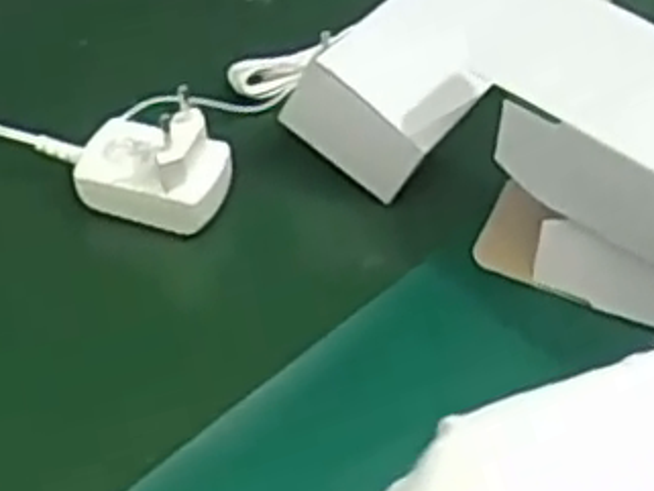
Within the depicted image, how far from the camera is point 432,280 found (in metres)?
0.475

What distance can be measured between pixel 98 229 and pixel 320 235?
0.096 meters

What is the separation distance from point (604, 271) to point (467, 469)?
0.247m

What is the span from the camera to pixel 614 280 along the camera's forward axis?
456 mm

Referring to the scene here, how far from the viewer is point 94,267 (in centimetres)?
50.5

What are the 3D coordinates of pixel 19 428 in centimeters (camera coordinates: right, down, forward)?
(-12.4, 7.4, 47.9)

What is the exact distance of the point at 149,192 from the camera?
494mm

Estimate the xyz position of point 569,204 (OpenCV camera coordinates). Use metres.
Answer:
(0.096, -0.016, 0.452)

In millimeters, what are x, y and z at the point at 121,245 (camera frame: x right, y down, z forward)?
(-89, 0, 509)

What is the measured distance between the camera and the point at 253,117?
0.539m

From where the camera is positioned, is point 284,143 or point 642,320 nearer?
point 642,320

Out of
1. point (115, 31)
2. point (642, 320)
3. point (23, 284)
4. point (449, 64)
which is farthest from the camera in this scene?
point (115, 31)

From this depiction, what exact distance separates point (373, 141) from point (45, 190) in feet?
0.485

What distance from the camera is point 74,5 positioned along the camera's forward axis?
2.137ft

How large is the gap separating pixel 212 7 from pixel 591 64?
225mm

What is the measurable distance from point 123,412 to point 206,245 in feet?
0.259

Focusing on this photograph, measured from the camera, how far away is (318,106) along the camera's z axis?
0.505 meters

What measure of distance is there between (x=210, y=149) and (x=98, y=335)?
9.1 cm

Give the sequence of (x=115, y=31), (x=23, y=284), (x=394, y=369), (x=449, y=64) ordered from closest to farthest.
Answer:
(x=394, y=369) → (x=23, y=284) → (x=449, y=64) → (x=115, y=31)

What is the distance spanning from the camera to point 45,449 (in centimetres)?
47.8

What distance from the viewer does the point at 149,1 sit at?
2.121 feet

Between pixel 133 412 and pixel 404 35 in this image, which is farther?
pixel 404 35

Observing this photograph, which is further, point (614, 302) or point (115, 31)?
point (115, 31)
